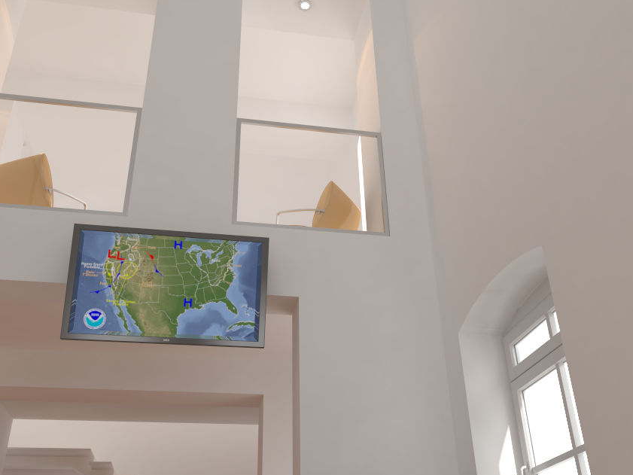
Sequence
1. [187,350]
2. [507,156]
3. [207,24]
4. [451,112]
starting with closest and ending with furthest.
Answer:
[507,156] < [451,112] < [207,24] < [187,350]

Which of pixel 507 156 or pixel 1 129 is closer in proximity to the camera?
pixel 507 156

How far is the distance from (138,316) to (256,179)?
5.15 ft

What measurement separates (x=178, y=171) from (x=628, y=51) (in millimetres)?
3527

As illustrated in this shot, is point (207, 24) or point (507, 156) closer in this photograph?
point (507, 156)

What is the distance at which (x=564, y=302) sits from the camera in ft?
11.3

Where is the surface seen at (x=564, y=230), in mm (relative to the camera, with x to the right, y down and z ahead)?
(1304, -35, 3489)

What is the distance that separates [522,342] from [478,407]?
0.65m

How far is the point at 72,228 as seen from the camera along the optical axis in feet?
16.5

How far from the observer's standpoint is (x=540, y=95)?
387 cm

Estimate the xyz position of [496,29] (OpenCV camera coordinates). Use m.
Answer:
(1.23, -1.42, 4.57)

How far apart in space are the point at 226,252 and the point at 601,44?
9.26 ft

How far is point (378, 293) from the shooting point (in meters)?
5.23

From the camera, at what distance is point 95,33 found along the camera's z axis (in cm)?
800

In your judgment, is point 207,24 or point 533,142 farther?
point 207,24

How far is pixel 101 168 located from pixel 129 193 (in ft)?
1.06

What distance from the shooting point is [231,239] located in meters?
4.93

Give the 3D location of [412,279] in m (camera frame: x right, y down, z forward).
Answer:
(0.77, 0.34, 5.34)

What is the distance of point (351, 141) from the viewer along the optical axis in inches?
236

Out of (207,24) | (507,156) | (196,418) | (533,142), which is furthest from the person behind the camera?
(196,418)

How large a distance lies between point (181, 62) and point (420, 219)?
2.58m

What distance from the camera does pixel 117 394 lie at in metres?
7.04

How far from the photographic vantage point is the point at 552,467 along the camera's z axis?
4090 millimetres
